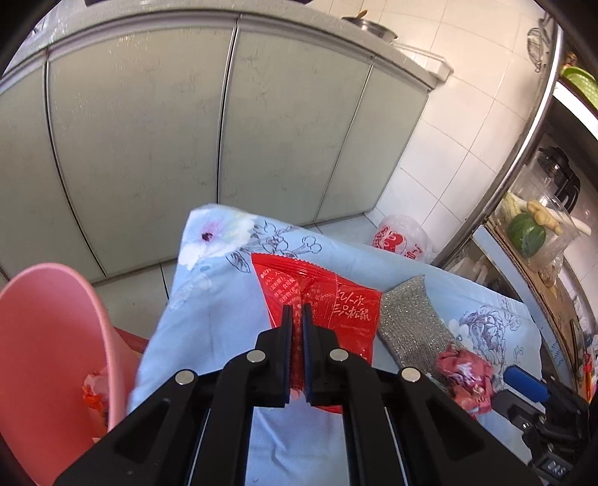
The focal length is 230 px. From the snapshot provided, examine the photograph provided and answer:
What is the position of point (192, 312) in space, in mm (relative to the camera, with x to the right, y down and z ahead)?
(-78, 43, 154)

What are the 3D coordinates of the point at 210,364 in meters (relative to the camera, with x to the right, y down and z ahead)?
(-0.059, 0.075, 0.136)

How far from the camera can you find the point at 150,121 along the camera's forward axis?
0.34 metres

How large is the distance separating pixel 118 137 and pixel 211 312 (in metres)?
0.44

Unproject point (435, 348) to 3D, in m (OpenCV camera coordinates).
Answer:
(0.129, 0.088, 0.174)

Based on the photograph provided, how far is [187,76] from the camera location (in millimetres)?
310

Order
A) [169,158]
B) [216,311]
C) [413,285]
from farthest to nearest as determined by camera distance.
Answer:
[169,158] → [413,285] → [216,311]

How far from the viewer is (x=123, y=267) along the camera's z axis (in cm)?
55.5

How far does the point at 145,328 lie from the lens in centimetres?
53.8

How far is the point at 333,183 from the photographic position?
801mm

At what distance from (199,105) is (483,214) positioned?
0.63 m

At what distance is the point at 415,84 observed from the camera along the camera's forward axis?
0.58 m

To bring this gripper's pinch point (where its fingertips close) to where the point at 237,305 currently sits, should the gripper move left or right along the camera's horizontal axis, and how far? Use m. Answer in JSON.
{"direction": "left", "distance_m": 0.046}

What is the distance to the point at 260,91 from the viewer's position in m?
0.42

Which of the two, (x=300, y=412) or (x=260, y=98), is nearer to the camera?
(x=300, y=412)

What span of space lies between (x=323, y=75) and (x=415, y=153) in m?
0.57

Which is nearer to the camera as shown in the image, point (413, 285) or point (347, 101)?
point (413, 285)

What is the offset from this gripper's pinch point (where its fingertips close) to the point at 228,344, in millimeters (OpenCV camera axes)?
(-49, 29, 19)

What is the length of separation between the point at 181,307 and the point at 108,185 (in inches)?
17.65

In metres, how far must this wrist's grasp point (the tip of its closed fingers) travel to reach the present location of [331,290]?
0.03

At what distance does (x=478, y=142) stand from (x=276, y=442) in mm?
963

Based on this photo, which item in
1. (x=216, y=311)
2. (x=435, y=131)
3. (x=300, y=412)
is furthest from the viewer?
(x=435, y=131)

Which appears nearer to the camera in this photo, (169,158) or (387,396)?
(387,396)

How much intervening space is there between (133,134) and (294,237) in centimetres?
42.0

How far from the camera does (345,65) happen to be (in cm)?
44.4

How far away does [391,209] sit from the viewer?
3.353 feet

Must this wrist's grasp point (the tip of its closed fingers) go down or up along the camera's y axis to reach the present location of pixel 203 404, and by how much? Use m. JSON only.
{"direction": "down", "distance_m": 0.017}
